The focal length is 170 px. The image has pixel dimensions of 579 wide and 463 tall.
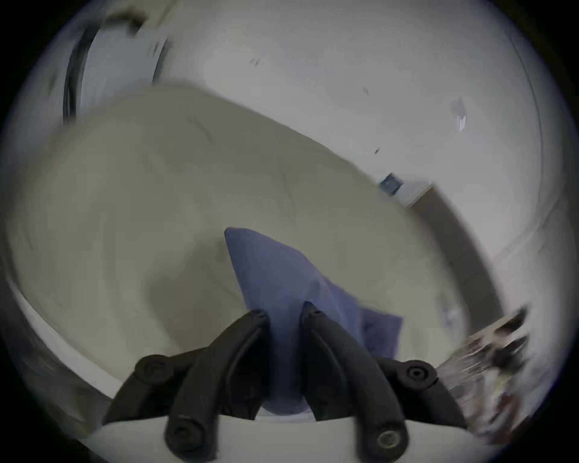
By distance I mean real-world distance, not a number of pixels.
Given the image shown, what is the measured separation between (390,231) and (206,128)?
2.591 feet

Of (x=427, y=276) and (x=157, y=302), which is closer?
(x=157, y=302)

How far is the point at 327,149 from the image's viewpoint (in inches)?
38.59

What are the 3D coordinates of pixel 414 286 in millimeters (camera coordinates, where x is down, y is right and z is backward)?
(194, 442, -484)

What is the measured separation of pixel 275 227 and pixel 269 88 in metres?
0.930

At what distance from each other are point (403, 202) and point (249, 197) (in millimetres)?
1468

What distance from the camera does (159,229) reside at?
0.220 m

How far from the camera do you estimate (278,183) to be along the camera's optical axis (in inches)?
17.38

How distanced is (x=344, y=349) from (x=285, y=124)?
112.1 cm

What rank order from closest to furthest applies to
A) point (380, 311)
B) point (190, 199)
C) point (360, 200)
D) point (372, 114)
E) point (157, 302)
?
point (157, 302), point (190, 199), point (380, 311), point (360, 200), point (372, 114)

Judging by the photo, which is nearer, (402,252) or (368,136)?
(402,252)

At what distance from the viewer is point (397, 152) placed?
99.5 centimetres

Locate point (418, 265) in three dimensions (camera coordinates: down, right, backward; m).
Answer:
(0.146, 0.560, -0.600)

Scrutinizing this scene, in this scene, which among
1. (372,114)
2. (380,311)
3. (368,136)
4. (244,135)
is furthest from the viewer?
(368,136)

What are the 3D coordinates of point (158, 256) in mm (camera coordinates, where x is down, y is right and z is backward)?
(35, -191, -200)

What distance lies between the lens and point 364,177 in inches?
38.90

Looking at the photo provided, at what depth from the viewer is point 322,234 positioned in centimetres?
40.2

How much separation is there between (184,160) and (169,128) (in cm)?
17.9

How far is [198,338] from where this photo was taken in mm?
170

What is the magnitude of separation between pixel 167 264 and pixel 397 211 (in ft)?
3.566

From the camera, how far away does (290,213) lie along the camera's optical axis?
0.389m

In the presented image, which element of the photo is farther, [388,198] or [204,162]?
[388,198]

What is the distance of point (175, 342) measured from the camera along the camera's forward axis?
0.152 m
